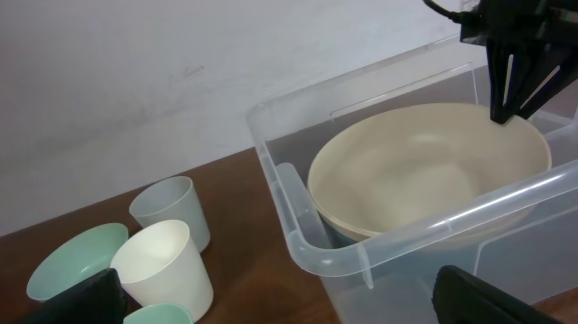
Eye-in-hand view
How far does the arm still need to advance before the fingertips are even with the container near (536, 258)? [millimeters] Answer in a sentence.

The along-axis distance from the fingertips to the container near (536, 258) works out to 87 millimeters.

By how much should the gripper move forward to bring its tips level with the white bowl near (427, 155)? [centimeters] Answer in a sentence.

The white bowl near (427, 155) lies ahead of the gripper tips, along the gripper axis, by 26.9 centimeters.

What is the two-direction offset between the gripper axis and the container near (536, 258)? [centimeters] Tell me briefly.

Move 16.0 centimeters to the right and 6.7 centimeters down.

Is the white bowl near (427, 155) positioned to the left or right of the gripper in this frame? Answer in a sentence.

Aligning the TCP with the white bowl near (427, 155) requires a shift to the right.

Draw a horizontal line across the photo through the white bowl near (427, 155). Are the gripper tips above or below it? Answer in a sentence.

In the photo, the gripper tips are below the white bowl near (427, 155).

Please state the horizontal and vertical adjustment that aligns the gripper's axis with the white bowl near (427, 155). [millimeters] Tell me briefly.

It's 165 millimeters to the right and 76 millimeters down.

